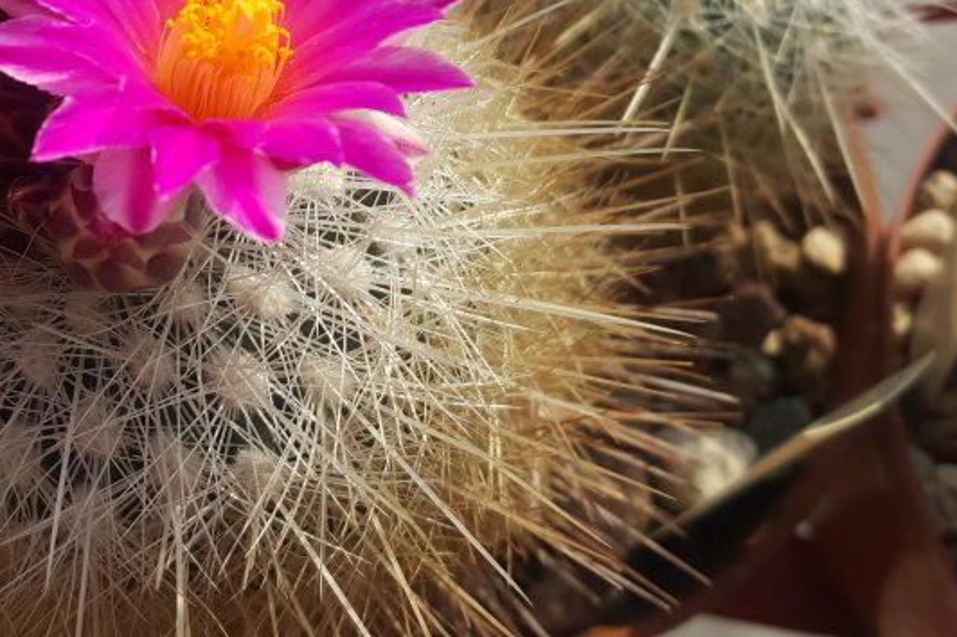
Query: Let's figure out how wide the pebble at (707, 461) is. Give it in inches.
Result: Around 0.3 inches
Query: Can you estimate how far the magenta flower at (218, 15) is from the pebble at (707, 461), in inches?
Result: Around 3.6 inches
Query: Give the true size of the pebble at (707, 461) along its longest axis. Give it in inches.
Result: Around 0.4 inches
